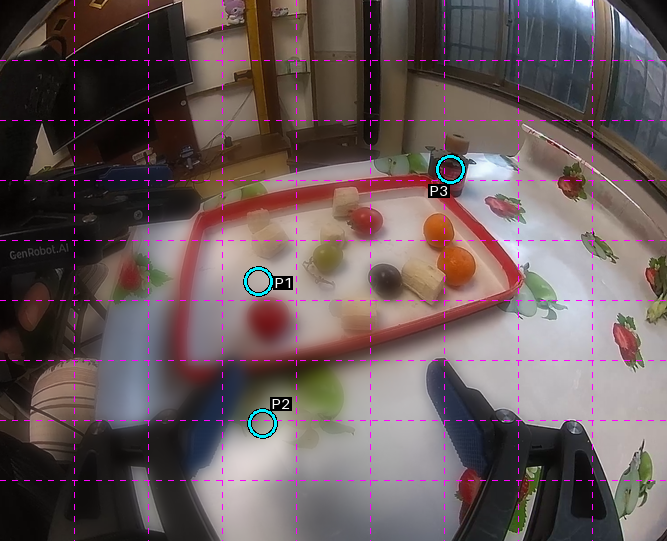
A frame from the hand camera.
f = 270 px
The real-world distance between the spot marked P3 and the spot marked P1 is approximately 28.5 centimeters.
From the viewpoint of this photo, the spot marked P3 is 32.9 centimeters away.
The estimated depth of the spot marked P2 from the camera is 16.1 centimeters.
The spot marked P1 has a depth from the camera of 24.8 centimeters.
